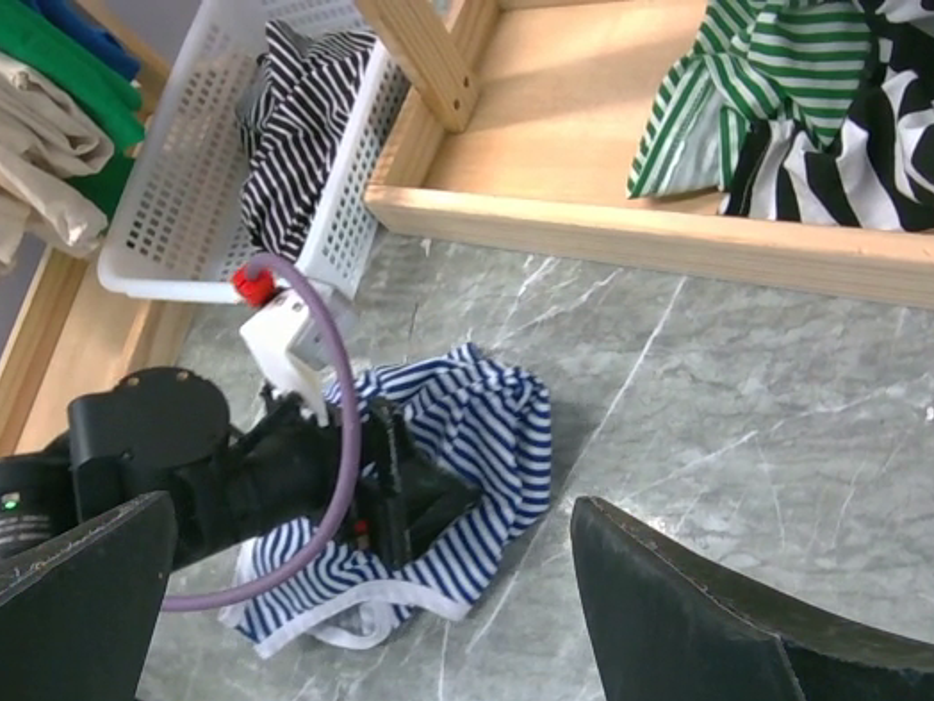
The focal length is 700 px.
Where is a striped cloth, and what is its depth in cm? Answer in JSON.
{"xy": [294, 111], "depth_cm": 58.9}
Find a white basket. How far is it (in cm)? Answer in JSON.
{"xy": [175, 245], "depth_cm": 68.7}
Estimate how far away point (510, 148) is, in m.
0.563
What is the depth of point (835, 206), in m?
0.390
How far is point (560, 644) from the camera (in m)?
0.431
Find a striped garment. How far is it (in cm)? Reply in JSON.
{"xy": [765, 57], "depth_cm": 37.3}
